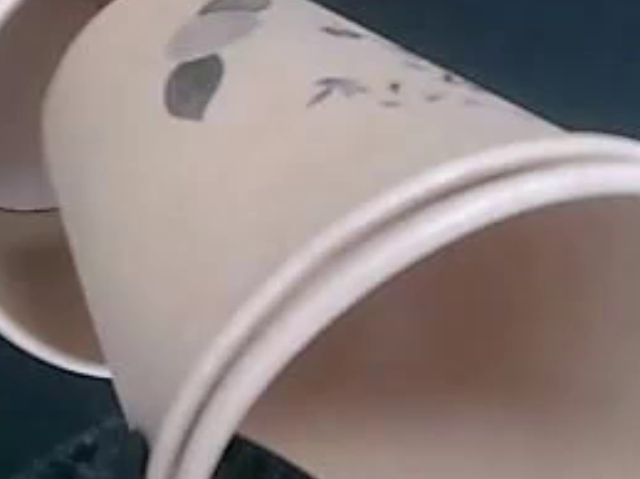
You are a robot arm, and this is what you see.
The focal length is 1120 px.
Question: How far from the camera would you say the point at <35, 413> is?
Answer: 29.7 cm.

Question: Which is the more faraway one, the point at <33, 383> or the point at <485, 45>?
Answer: The point at <485, 45>.

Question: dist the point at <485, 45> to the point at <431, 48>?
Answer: 1.9 cm.

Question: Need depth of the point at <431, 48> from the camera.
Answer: 32.9 cm.

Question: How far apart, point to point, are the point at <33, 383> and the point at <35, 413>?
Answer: 0.9 cm.

